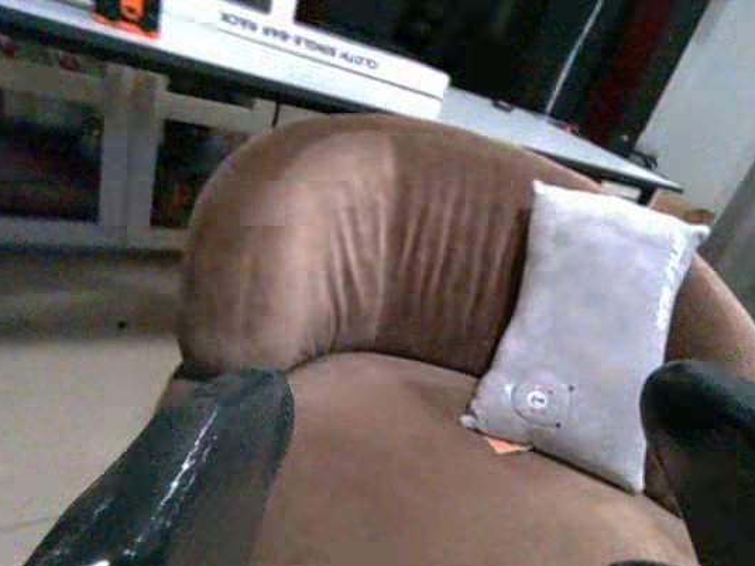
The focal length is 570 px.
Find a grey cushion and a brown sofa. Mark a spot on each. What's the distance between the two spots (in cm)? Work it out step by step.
Grey cushion: pixel (583, 340), depth ≈ 81.4 cm
Brown sofa: pixel (323, 267), depth ≈ 82.7 cm
Gap in the image plane ≈ 38.7 cm
Depth gap = 82.7 − 81.4 = 1.3 cm
Total distance = √(gap in the image plane² + depth gap²) = √(38.7² + 1.3²) = 38.7 cm
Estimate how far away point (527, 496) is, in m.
0.749
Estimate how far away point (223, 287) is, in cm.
70.1
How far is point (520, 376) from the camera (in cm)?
82.2
